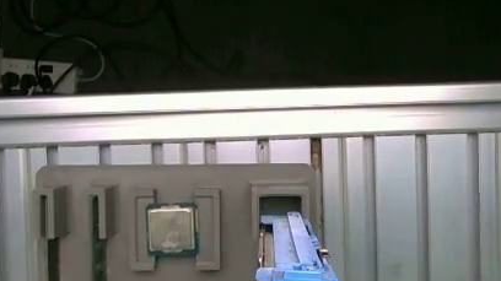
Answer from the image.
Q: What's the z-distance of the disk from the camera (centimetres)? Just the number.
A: 18.8
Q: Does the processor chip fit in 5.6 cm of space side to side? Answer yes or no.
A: yes
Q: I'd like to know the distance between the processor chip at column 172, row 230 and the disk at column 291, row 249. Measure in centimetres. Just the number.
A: 17.7
